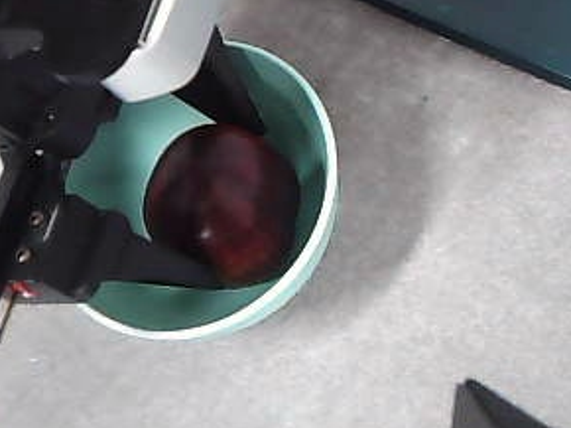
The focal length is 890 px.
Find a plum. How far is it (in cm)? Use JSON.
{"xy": [225, 192], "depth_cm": 31.6}
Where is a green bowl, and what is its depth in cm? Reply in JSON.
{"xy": [111, 172], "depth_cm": 36.6}
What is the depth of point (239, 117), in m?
0.332
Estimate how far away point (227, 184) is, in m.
0.317
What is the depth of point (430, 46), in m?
0.378
